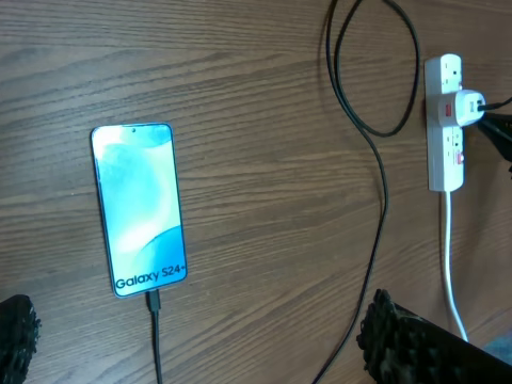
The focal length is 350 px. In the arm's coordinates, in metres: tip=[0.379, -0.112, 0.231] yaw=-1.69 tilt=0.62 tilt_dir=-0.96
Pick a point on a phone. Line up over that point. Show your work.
Phone: pixel (132, 148)
Where the gripper would land: (76, 215)
Error right in the picture ≈ 0.048 m
Error up in the picture ≈ 0.059 m
Picture right, in the arm's axes = (cos(yaw), sin(yaw)) = (cos(-1.69), sin(-1.69)) = (-0.119, -0.993)
Picture up, in the arm's axes = (-sin(yaw), cos(yaw)) = (0.993, -0.119)
Move = error right × picture right + error up × picture up = 0.048 × (-0.119, -0.993) + 0.059 × (0.993, -0.119) = (0.053, -0.055) m
Target = tip + move = (0.379, -0.112) + (0.053, -0.055) = (0.432, -0.167) m
Length of the move = √(0.053² + (-0.055)²) = 0.076 m
Lined up to begin with (within 0.02 m)? 0.076 ≥ 0.02, so no
